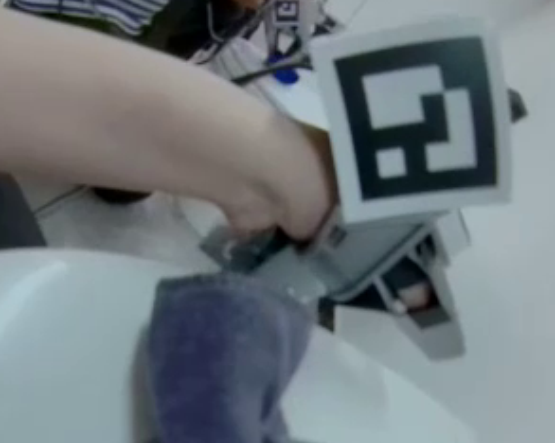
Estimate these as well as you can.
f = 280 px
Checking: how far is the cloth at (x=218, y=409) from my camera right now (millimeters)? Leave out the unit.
72

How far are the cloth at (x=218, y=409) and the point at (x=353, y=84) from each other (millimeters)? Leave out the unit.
115

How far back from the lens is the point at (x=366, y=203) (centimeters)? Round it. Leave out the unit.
11

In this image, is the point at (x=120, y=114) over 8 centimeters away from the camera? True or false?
True.

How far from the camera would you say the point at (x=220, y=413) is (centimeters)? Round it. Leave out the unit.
7

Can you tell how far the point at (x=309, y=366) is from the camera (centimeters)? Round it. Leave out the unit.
16

